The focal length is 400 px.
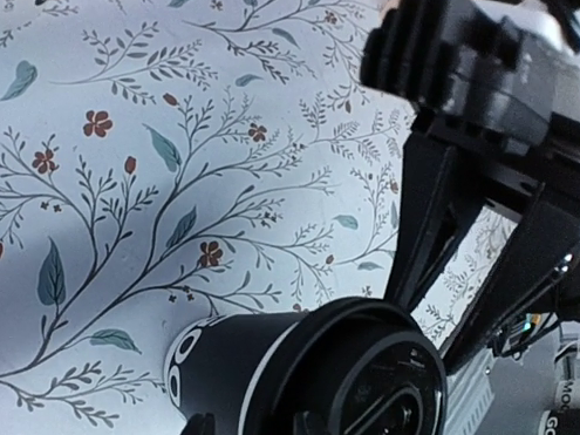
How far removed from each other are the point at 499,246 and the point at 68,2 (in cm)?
52.6

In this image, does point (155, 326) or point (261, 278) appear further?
point (261, 278)

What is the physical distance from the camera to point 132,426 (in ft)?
0.57

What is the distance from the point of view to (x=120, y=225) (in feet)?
0.63

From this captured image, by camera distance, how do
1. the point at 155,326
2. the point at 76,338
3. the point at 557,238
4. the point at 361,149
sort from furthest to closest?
the point at 361,149, the point at 155,326, the point at 76,338, the point at 557,238

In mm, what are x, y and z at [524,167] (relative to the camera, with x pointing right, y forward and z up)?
(80, 120, 17)

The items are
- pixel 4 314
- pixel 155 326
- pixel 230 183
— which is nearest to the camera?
pixel 4 314

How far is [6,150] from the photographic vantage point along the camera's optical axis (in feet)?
0.52

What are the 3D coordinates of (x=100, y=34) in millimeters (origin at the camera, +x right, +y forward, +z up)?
(-109, 199, 109)

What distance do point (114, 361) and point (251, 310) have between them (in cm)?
8.6

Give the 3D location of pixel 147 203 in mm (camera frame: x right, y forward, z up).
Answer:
(-76, 203, 8)

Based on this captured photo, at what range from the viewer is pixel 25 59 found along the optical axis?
0.555ft

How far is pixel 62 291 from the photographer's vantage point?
166 millimetres

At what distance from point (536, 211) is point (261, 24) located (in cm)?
24.2

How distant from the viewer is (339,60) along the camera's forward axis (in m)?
0.33

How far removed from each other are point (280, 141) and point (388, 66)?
7.80 inches

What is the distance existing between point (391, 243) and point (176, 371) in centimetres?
21.1

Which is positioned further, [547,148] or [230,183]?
[230,183]

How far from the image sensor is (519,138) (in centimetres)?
7.8

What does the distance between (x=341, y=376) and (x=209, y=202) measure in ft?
0.48

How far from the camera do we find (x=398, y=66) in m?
0.07

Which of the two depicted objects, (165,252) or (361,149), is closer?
(165,252)

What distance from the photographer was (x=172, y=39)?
230 millimetres
